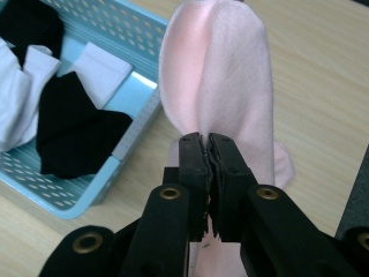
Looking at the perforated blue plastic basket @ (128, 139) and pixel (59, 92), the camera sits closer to the perforated blue plastic basket @ (128, 139).
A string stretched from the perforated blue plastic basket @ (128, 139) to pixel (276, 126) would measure 18.7 cm.
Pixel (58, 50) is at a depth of 32.9 cm.
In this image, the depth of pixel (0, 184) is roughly 29.3 cm.
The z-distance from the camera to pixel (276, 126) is 31.2 cm.
